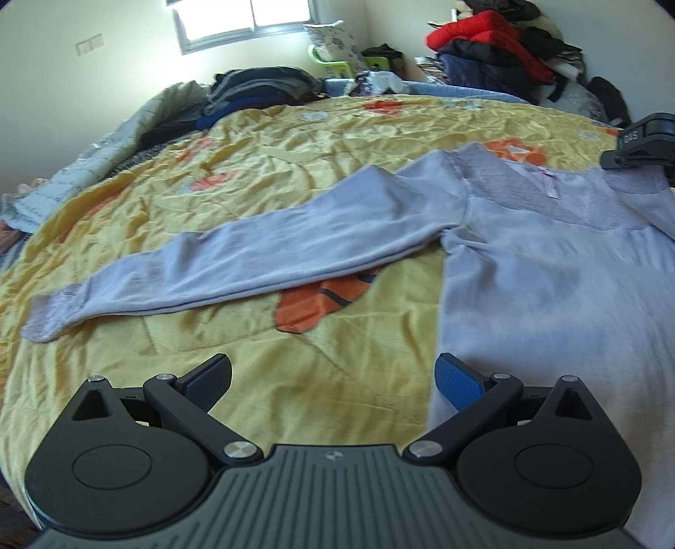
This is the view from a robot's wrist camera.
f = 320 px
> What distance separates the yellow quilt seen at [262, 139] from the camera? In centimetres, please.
Approximately 49.7 centimetres.
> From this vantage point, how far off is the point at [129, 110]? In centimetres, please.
It's roughly 146.3 centimetres from the lens.
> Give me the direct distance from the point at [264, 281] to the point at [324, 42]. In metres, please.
I get 2.212 metres.
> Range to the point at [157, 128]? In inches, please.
It's about 31.7 inches away.
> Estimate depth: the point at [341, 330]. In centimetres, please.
That's 18.5 centimetres.
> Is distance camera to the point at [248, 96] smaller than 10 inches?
no
